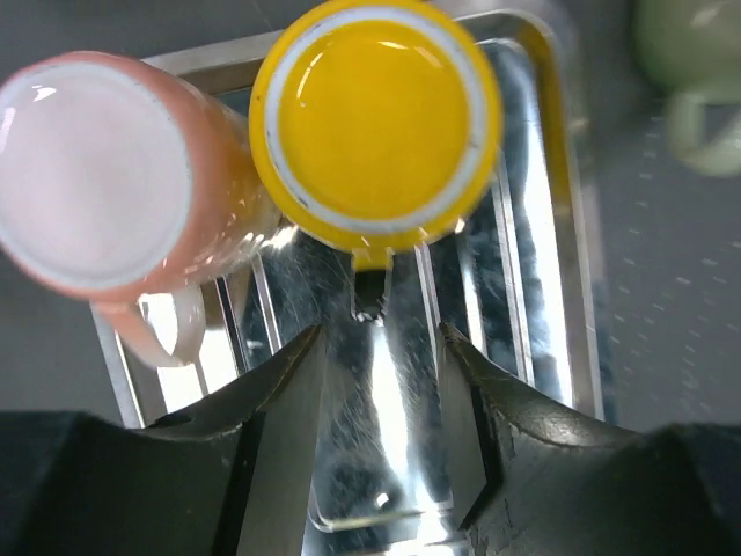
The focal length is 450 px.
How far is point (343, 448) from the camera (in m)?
0.250
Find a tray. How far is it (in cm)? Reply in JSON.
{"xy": [515, 277], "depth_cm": 23.2}
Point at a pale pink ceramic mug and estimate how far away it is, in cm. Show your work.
Position in the image: (132, 194)
Endpoints: (57, 290), (184, 84)
Size in pixels = √((184 - 57)² + (290 - 84)²) = 242 px
True size ≈ 8.0 cm
Depth = focal length · true size / size in pixels = 450 · 8.0 / 242 = 14.9 cm
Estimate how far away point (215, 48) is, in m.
0.215
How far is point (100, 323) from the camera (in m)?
0.241
